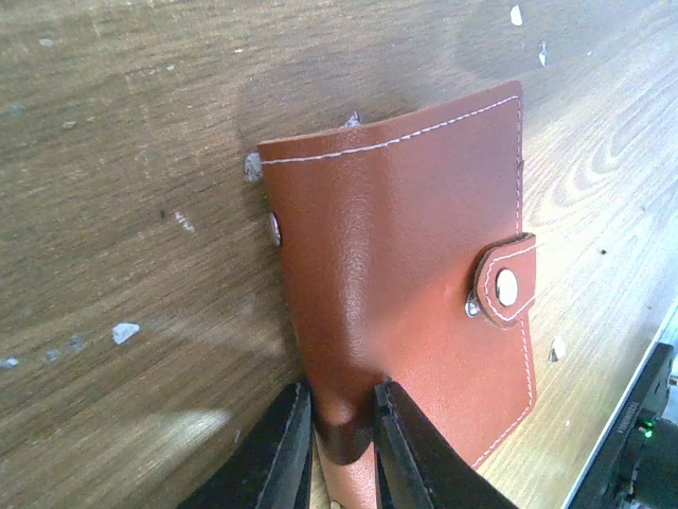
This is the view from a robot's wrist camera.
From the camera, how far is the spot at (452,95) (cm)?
~11.7 cm

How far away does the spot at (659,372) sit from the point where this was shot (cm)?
~33.9 cm

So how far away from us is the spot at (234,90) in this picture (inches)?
~3.0 in

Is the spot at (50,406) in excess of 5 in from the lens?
No

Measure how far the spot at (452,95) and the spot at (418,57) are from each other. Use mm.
~17 mm

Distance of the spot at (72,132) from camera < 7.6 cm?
Yes

